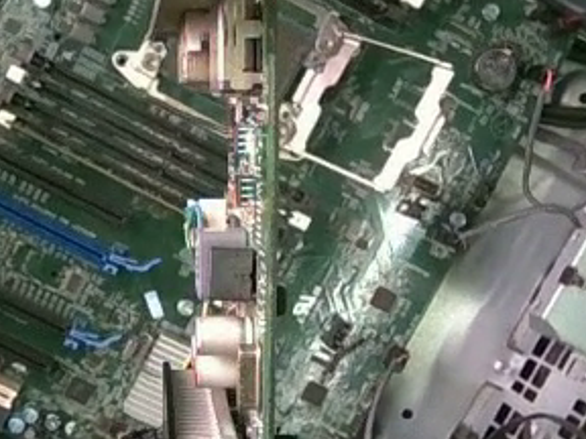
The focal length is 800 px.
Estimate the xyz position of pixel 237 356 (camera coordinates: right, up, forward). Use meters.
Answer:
(-0.010, -0.023, 0.136)

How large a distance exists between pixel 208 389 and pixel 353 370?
0.277m

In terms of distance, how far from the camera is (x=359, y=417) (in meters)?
0.414

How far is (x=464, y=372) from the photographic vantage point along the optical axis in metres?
0.438

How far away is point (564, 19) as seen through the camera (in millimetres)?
399

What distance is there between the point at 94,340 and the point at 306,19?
184 mm

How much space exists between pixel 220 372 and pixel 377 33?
0.287 m

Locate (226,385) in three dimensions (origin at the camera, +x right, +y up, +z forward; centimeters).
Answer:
(-1.2, -2.9, 13.9)

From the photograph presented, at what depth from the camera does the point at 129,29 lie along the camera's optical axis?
375 mm

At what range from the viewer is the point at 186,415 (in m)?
0.140

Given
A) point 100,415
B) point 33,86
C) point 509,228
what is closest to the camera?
point 33,86

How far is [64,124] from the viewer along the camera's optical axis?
0.370 meters

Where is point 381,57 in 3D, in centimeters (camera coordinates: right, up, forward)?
(4.1, 7.8, 39.9)

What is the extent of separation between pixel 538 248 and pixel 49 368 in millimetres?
255

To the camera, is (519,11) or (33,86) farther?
(519,11)

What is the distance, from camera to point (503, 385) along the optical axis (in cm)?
43.8

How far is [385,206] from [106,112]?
143mm

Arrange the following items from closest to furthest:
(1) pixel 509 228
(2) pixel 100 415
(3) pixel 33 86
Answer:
(3) pixel 33 86 → (2) pixel 100 415 → (1) pixel 509 228

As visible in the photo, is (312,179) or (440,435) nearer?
(312,179)

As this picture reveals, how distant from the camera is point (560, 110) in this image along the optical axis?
42.8 cm

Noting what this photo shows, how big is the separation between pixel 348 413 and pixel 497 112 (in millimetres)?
166

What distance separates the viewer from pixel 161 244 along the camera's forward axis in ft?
1.269

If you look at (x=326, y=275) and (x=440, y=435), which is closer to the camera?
(x=326, y=275)
